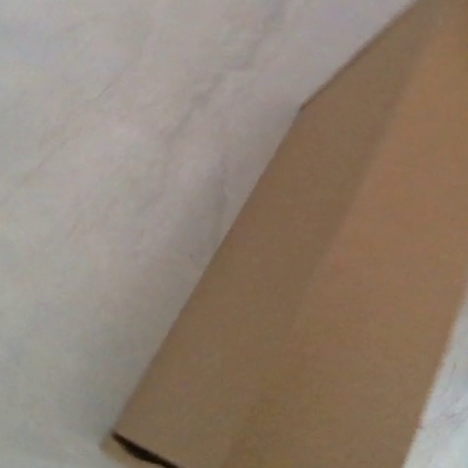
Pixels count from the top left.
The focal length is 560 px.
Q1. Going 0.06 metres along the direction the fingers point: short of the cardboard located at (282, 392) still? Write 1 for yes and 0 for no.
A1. 0

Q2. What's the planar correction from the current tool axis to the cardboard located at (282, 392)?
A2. right: 0.007 metres / down: 0.031 metres

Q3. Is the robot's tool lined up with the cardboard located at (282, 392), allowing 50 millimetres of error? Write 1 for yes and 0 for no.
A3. 1

